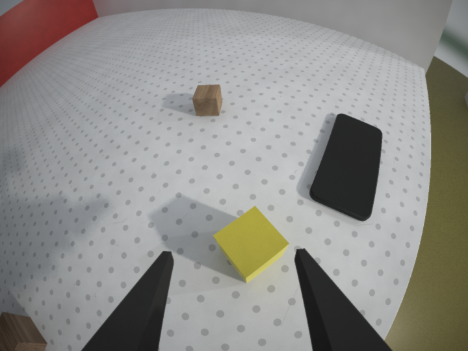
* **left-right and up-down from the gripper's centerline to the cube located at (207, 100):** left 32 mm and up 40 mm
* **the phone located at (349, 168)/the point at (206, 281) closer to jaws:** the point at (206, 281)
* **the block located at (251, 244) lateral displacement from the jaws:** right 12 mm
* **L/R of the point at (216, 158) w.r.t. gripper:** left
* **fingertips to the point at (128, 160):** 217 mm
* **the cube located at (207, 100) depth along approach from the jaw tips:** 212 mm
